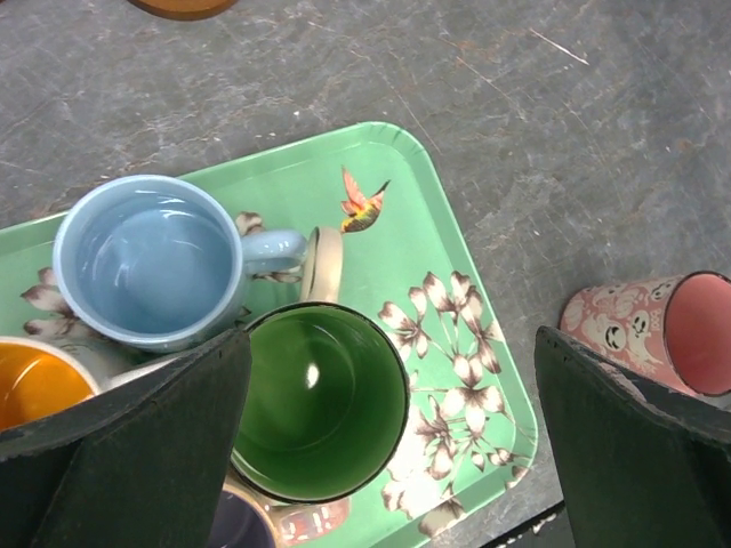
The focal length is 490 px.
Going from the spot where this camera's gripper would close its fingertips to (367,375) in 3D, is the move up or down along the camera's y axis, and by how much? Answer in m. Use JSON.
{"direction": "down", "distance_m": 0.043}

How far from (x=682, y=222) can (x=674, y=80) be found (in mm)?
154

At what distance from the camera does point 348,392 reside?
0.320m

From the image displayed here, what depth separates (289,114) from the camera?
387 millimetres

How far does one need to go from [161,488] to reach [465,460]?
0.333 metres

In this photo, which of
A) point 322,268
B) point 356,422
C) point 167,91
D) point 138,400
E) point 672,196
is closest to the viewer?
point 138,400

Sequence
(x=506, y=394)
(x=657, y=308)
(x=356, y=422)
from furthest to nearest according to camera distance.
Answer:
1. (x=506, y=394)
2. (x=657, y=308)
3. (x=356, y=422)

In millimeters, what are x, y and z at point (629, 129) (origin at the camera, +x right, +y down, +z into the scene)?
(264, -145, 476)

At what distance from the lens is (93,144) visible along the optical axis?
13.71 inches

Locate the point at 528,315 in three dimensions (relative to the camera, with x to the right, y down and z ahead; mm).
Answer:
(142, 36, 421)

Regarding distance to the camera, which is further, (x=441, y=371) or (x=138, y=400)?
(x=441, y=371)

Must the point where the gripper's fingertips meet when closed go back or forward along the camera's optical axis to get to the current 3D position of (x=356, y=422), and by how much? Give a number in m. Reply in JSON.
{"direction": "forward", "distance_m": 0.150}

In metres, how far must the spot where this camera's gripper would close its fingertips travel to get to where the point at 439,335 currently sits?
0.251

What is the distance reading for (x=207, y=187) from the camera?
1.175ft

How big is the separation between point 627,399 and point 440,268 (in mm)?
314

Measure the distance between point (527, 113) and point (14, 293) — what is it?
16.59 inches

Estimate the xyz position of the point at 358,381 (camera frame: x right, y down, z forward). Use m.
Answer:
(-0.004, 0.068, 0.313)

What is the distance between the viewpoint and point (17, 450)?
6.5cm

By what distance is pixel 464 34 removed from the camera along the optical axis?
0.437 metres

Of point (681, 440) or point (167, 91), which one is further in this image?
point (167, 91)

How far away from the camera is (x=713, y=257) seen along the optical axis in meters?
0.486

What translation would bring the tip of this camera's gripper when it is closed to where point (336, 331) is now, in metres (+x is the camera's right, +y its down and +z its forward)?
(-0.025, 0.016, 0.156)

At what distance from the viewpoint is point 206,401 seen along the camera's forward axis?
116 millimetres

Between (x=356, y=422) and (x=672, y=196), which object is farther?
(x=672, y=196)

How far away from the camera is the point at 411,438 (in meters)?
0.377

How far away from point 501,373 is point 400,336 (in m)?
0.092

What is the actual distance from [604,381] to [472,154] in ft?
1.164
